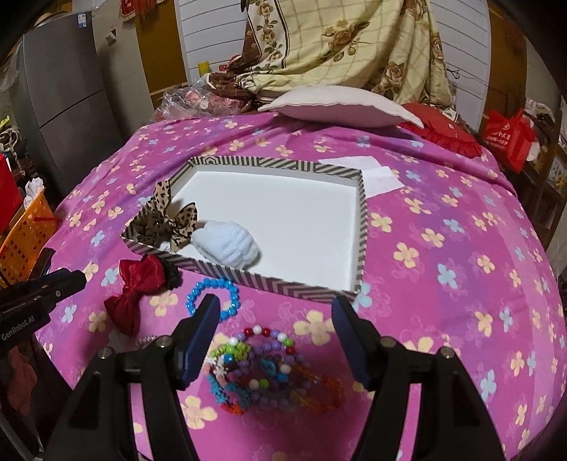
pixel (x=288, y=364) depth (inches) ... 6.8
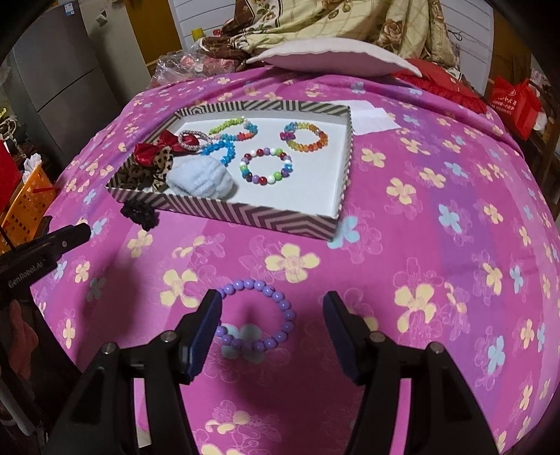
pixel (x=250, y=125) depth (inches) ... 12.1
